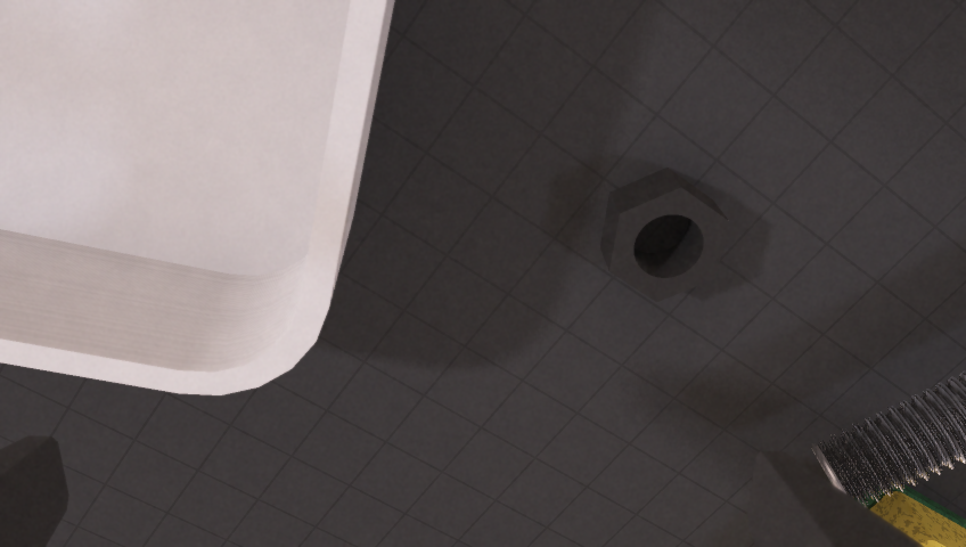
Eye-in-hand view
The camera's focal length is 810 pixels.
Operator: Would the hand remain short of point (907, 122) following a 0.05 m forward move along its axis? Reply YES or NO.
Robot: YES
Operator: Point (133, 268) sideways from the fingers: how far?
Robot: 0.072 m left
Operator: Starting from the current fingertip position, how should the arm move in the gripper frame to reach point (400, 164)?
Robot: 0.010 m left, 0.021 m up and 0.092 m forward
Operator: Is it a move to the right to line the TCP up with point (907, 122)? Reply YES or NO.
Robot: YES
